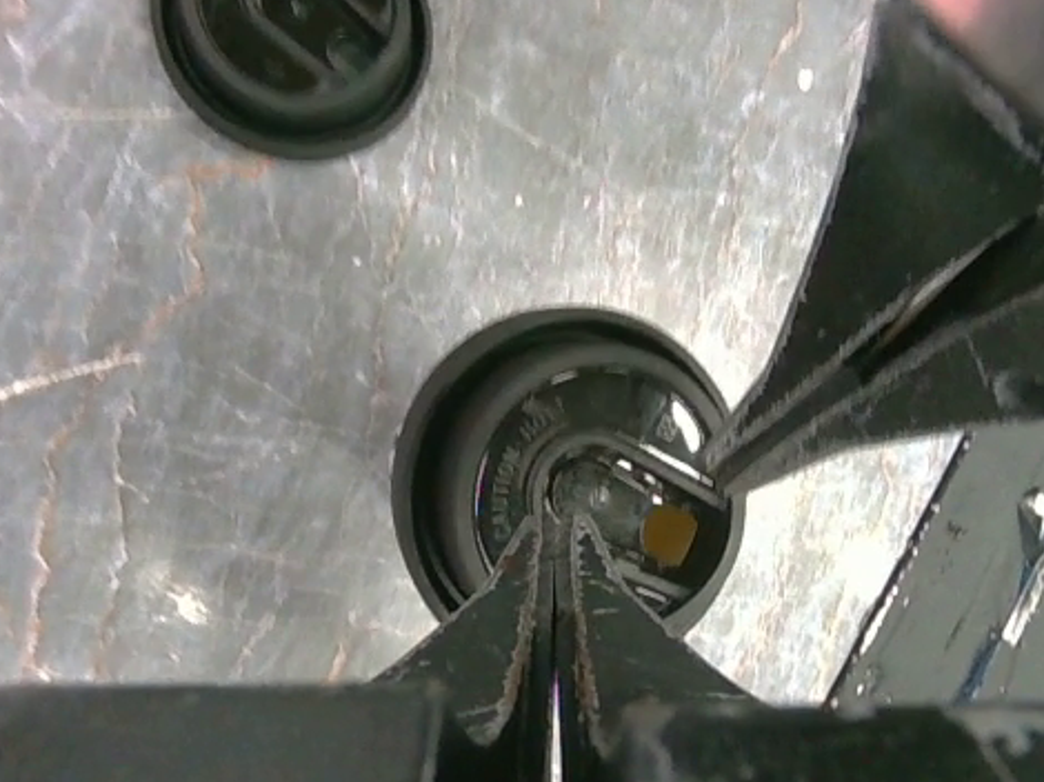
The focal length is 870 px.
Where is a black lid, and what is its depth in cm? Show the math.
Pixel: (292, 18)
Opposite edges: (154, 22), (429, 22)
Apparent size = 429 - 154 = 275 px
True size ≈ 8.7 cm
Depth = focal length · true size / apparent size = 870 · 8.7 / 275 = 27.5 cm
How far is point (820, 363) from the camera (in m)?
0.130
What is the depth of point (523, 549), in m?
0.119
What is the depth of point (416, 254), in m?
0.305
